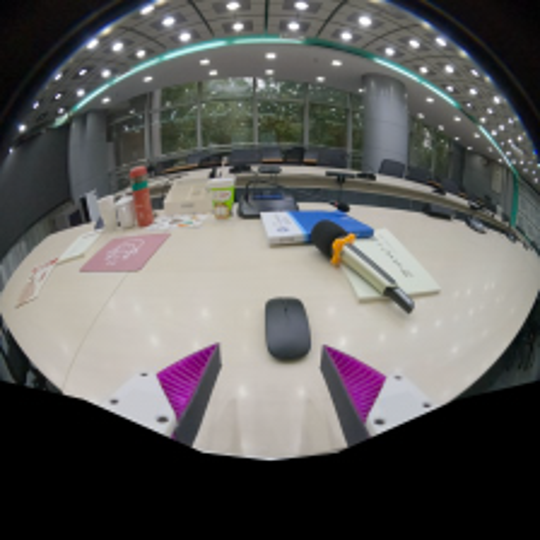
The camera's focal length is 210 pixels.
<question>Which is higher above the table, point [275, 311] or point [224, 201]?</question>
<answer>Point [224, 201].</answer>
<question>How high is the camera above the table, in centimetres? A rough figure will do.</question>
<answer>23 centimeters.</answer>
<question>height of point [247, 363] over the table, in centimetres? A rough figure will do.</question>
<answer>0 centimeters.</answer>
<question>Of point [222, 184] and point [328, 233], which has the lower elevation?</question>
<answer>Point [328, 233].</answer>
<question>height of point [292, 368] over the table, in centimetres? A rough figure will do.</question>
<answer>0 centimeters.</answer>
